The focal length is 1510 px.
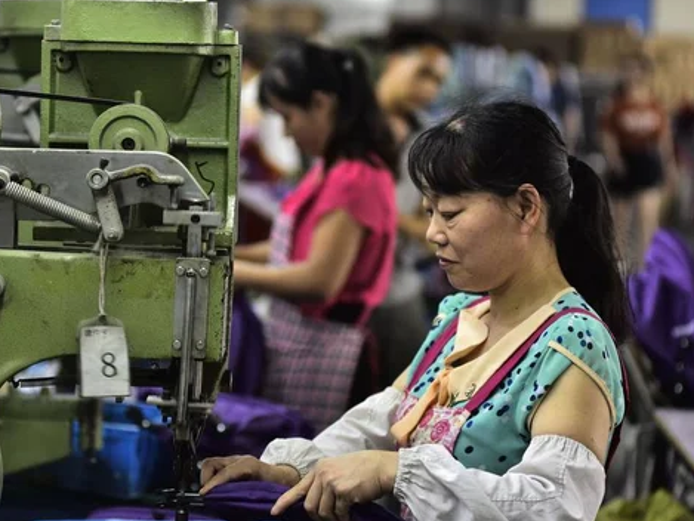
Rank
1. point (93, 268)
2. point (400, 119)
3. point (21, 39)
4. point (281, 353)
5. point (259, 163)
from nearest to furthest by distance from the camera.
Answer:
point (93, 268) < point (21, 39) < point (281, 353) < point (400, 119) < point (259, 163)

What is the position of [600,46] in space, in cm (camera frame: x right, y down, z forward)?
(214, -181, 1282)

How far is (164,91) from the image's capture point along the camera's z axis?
2.05m

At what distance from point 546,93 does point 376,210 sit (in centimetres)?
732

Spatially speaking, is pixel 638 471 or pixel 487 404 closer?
pixel 487 404

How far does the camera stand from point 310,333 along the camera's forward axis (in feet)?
12.2

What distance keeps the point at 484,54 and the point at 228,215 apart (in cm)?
966

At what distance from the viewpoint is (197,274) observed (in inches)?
71.8

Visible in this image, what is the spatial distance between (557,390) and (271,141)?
551 cm

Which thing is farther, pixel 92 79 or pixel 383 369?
pixel 383 369

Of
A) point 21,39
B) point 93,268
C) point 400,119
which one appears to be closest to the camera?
point 93,268

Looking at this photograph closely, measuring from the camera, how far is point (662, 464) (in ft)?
13.4

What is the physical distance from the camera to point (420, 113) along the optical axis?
680 centimetres

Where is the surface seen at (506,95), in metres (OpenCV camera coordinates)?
(0.23, -0.24, 2.21)

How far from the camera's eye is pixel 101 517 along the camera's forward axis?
253 centimetres

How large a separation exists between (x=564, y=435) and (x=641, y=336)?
2344mm

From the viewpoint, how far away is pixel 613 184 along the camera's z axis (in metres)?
10.8

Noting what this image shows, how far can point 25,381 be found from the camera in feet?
6.67

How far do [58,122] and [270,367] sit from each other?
1.71 metres

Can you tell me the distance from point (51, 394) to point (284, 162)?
4540mm

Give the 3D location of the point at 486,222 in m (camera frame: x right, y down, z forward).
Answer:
(0.19, -0.05, 2.03)

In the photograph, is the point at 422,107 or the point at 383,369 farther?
the point at 422,107

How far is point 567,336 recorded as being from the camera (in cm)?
198
